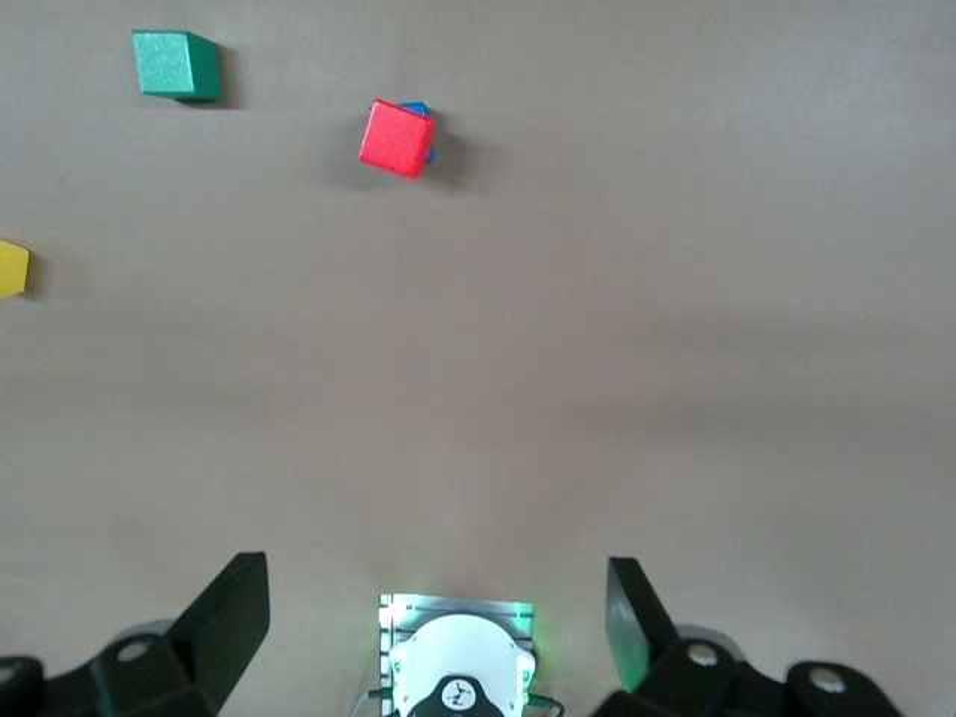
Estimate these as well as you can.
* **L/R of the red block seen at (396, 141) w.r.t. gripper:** left
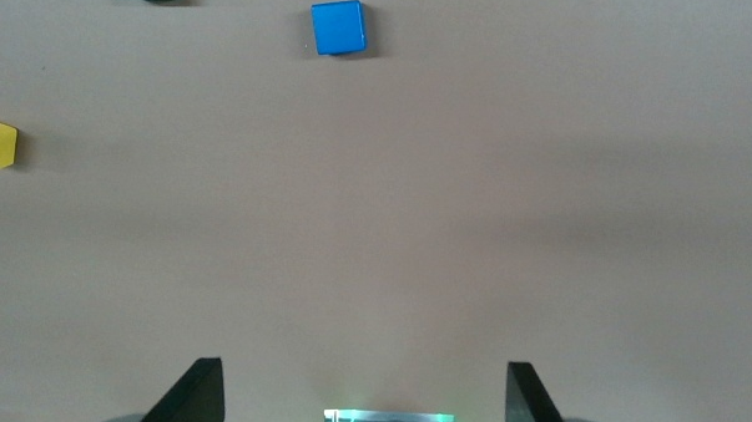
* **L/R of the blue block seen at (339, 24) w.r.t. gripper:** left
